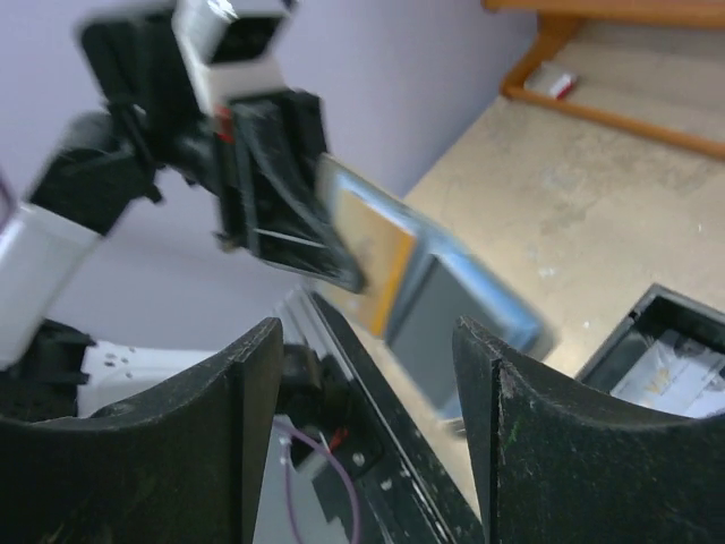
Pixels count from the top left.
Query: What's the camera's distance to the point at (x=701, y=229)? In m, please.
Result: 0.457 metres
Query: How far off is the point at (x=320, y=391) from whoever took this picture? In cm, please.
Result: 55.1 centimetres
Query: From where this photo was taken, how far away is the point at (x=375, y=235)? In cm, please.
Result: 24.6 centimetres
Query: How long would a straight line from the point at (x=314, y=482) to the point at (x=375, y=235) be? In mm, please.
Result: 472 millimetres
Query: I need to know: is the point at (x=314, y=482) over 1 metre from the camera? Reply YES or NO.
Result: NO
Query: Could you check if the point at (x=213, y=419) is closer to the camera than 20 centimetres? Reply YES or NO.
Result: YES
